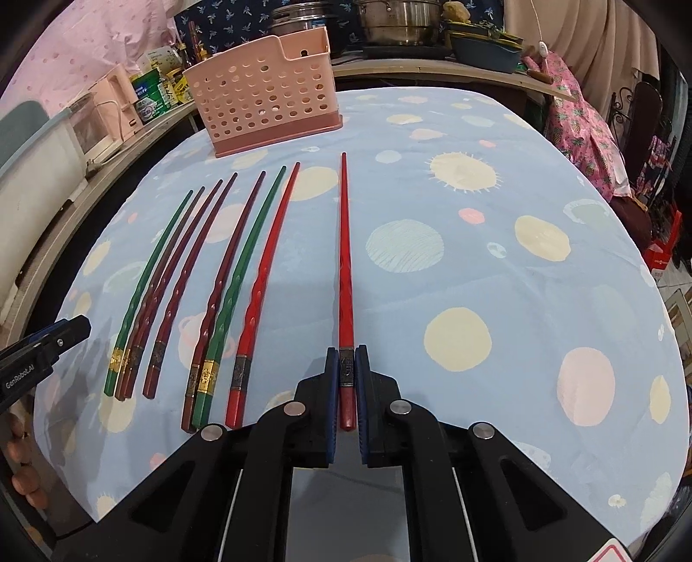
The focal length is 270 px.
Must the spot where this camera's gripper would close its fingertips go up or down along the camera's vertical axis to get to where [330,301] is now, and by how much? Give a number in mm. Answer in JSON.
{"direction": "up", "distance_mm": 30}

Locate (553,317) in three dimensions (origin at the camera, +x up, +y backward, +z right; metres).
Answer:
(-0.015, -0.119, 0.116)

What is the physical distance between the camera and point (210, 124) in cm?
27.4

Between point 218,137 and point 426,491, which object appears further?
point 218,137

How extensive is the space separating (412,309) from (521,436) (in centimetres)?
8.7

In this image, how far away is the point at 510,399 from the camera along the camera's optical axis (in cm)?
10.2

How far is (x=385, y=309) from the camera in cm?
14.1

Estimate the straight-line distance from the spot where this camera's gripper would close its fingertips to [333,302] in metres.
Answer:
0.037

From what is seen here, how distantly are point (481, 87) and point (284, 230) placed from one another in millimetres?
758

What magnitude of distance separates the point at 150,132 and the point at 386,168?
50.8 centimetres

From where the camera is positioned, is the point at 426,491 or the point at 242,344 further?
the point at 242,344

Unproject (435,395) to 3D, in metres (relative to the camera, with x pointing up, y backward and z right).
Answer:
(-0.048, -0.111, 0.040)

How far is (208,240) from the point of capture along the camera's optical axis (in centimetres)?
20.0

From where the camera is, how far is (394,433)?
2.60 inches

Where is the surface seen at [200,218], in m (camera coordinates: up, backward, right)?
(0.070, -0.225, -0.142)

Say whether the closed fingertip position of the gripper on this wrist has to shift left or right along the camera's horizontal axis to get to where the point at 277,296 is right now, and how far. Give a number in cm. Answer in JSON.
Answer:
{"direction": "left", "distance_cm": 4.4}

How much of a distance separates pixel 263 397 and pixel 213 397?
0.105ft

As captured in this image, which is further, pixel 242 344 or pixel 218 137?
pixel 218 137

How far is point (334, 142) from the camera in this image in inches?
10.42

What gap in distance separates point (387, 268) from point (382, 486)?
0.117 meters

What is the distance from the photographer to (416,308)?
138 mm

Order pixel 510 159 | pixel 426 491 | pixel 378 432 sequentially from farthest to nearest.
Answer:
1. pixel 510 159
2. pixel 378 432
3. pixel 426 491

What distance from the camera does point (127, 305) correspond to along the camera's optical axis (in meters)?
0.177

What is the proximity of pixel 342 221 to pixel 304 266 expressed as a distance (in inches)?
1.76

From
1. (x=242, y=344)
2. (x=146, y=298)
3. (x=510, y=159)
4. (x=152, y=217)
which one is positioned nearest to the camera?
(x=242, y=344)

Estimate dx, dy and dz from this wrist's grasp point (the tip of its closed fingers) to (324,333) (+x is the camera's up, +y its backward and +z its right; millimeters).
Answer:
(14, -10, -13)

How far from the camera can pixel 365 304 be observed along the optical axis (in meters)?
0.145
